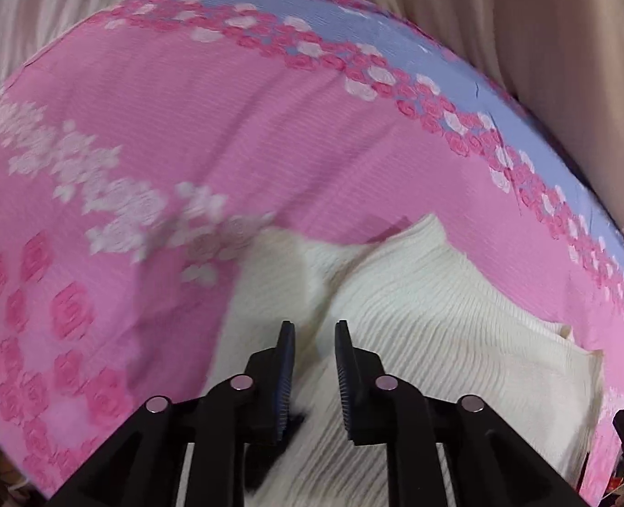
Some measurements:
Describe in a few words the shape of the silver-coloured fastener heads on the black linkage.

Small and round

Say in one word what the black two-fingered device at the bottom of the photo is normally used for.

Gripping

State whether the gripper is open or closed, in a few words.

Open

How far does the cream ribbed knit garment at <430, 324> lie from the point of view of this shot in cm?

~15.8cm

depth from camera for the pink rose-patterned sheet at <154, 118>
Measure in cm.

~19.4cm

